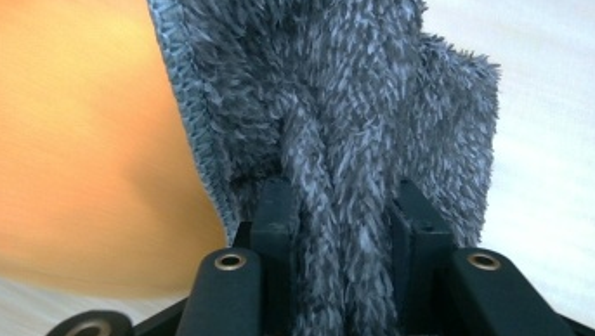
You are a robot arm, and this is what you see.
What depth would a depth sensor at the camera report for the spot at (535,142)? Report lengths in m. Answer: 0.216 metres.
I wonder if the orange plush at (58,125) is further away from the camera than the grey cloth at (344,125). Answer: Yes.
How far does the camera sit from the spot at (176,324)? Report lengths in m. Answer: 0.068 metres.
Give me the depth of the spot at (476,103). Report lengths in m. Answer: 0.123 metres.
What's the distance to the spot at (78,103) from the camera position? Report lengths in m. Answer: 0.224 metres.
How much depth separates the spot at (313,58) from the spot at (44,68)? Report lengths in m. Answer: 0.139 metres.
